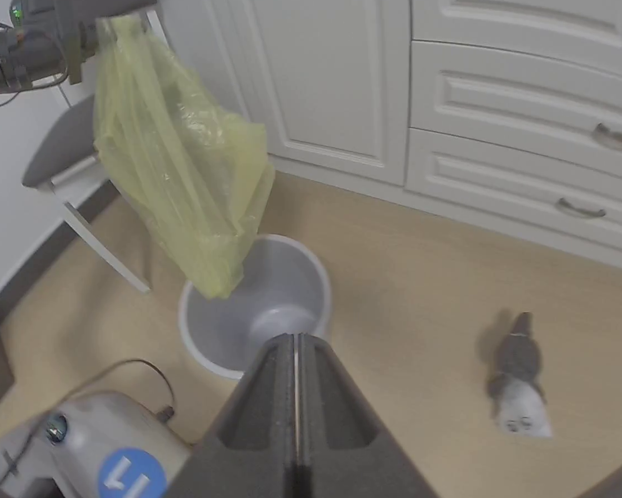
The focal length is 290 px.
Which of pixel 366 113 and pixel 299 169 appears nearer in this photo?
pixel 366 113

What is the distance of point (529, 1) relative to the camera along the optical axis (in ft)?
0.831

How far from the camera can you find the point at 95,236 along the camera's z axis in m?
0.537

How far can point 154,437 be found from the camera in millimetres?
316

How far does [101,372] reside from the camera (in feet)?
1.997

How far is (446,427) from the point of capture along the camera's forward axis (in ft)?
1.539

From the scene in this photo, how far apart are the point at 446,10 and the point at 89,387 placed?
1.092 meters

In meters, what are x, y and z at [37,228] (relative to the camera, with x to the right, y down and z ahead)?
(-0.940, -0.022, 0.741)

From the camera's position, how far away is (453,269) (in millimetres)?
641

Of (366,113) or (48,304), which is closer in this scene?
(366,113)

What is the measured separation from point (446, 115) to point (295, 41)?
1.122 ft

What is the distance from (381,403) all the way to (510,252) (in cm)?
45.6

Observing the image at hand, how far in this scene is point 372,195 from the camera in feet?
2.596

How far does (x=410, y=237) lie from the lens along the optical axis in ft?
2.326

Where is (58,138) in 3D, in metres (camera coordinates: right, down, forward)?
(-0.506, -0.198, 0.416)

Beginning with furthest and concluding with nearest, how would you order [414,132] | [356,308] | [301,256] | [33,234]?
[33,234]
[356,308]
[414,132]
[301,256]

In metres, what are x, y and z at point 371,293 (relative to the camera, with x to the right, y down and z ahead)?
(0.136, 0.100, 0.647)

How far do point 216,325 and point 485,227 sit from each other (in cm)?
65.8

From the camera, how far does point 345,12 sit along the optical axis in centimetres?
39.7

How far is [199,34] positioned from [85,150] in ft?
1.448

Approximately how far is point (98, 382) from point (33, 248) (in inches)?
22.44

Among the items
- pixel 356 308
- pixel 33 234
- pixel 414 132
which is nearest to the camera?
pixel 414 132

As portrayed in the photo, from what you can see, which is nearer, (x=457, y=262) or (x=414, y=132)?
(x=414, y=132)
